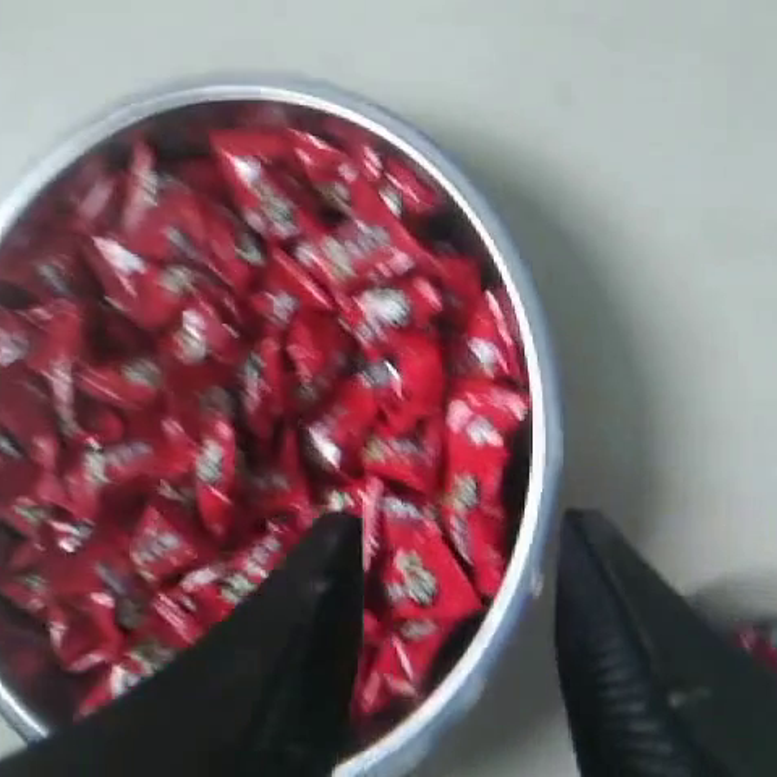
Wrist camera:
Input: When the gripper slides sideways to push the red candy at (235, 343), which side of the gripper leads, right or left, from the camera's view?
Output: left
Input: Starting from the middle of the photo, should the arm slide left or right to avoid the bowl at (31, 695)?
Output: right
